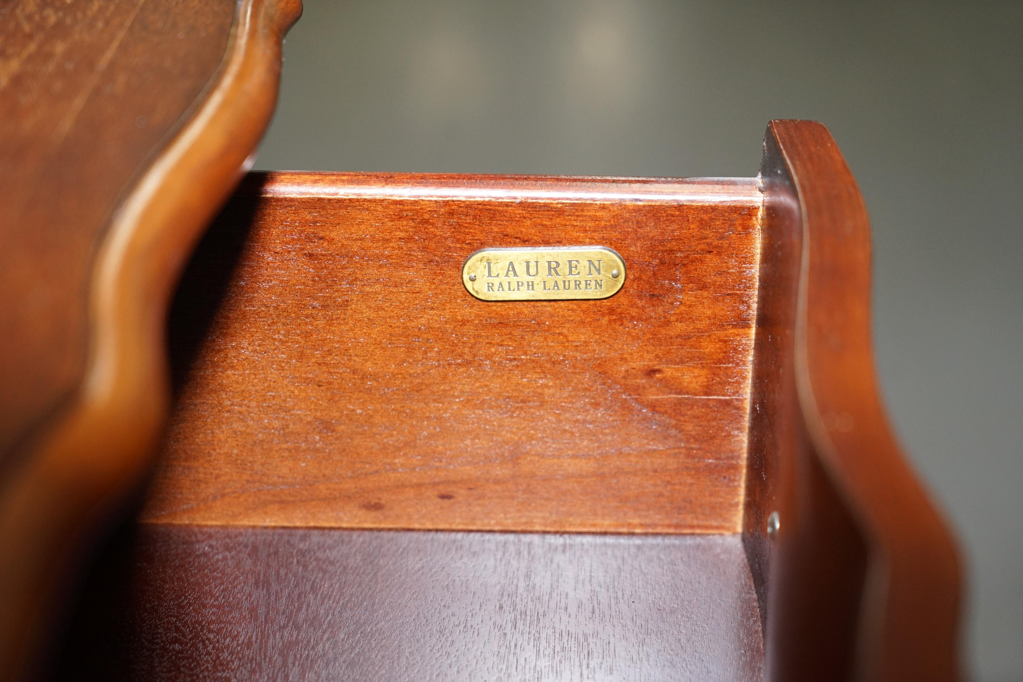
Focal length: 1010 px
Whats the length of the oval brass nameplate at pixel (543, 273)
A: 50 mm
B: 20 mm
C: 32 mm

A

Could you estimate how far the oval brass nameplate at pixel (543, 273) is from the camera?
A: 107 mm
B: 183 mm
C: 314 mm

C

